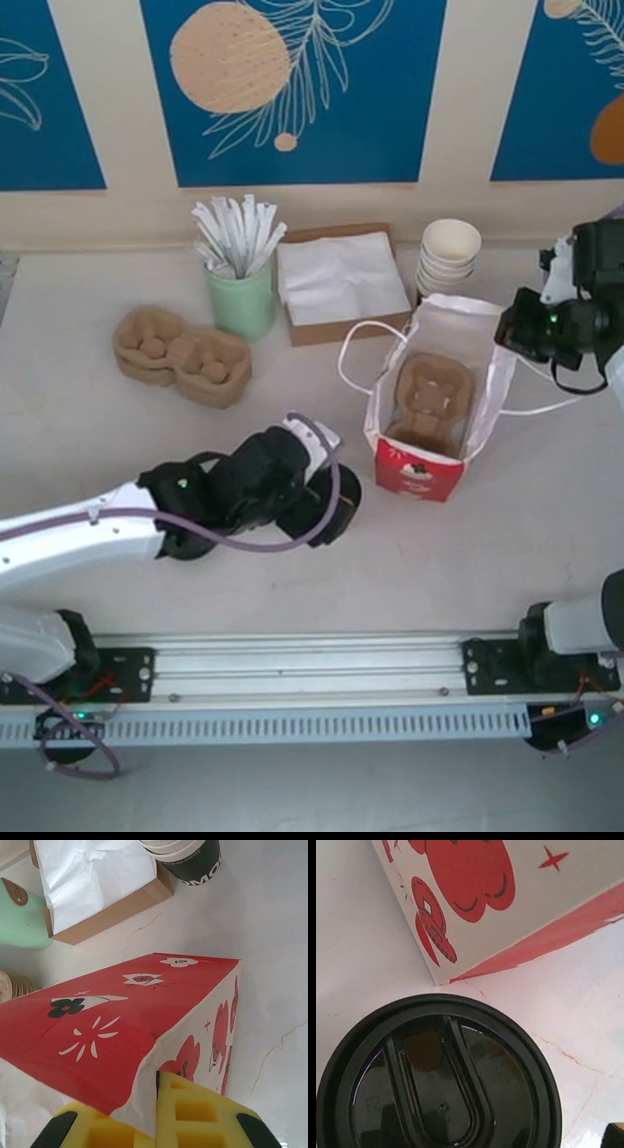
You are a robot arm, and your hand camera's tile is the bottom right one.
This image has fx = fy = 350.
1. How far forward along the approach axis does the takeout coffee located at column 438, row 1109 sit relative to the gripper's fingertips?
0.9 in
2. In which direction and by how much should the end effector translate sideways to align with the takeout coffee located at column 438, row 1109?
right 0.2 in
